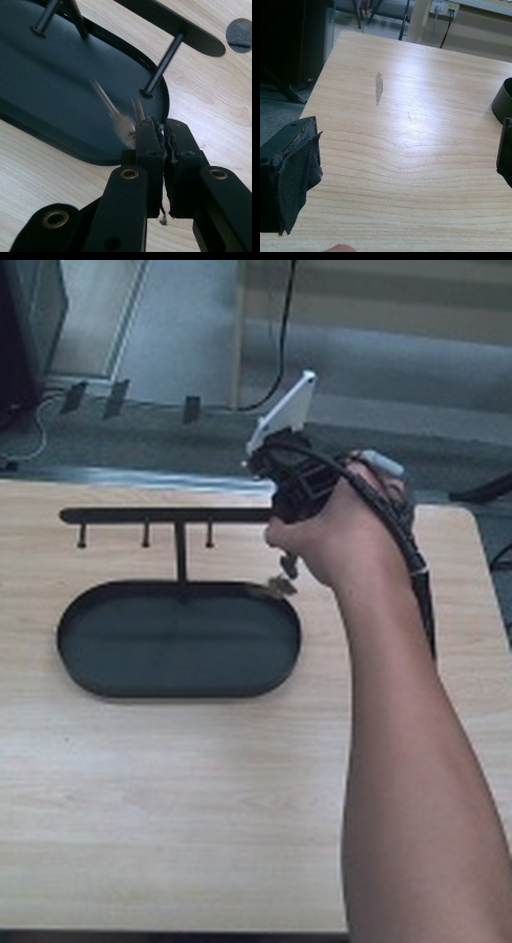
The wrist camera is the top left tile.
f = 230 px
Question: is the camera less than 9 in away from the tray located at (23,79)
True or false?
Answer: False

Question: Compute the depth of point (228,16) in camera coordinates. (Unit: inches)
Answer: The depth is 12.3 in.

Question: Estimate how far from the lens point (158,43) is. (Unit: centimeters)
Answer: Roughly 30.9 cm.

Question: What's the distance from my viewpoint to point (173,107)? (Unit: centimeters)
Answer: It's 31.2 cm away.

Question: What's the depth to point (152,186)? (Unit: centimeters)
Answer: Approximately 8.1 cm.

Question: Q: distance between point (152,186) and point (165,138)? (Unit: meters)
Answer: About 0.032 m, straight-line.

